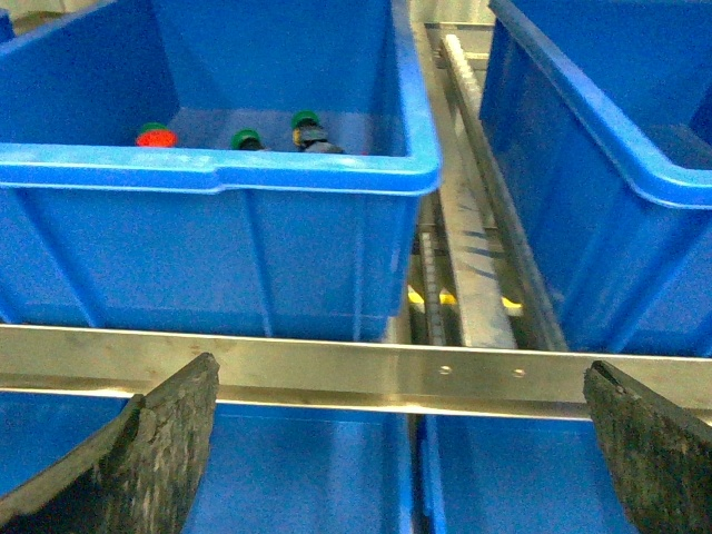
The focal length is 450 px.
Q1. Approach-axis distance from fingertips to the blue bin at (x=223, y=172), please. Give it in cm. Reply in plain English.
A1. Along the tool axis, the blue bin at (x=223, y=172) sits beyond the tool tip by 14.1 cm.

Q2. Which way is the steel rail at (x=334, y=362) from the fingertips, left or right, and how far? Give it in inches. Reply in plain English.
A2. The lateral offset of the steel rail at (x=334, y=362) from the gripper fingertips is 0.9 in left.

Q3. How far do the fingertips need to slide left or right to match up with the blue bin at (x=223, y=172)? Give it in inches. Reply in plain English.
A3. The left/right displacement of the blue bin at (x=223, y=172) relative to the tool tip is 3.0 in left.

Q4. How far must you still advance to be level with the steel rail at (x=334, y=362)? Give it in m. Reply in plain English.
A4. Looking down the gripper's axis, the fingertips are behind the steel rail at (x=334, y=362) by 0.150 m.

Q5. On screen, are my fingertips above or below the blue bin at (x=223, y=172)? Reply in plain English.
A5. The fingertips appear below the blue bin at (x=223, y=172) in the picture.

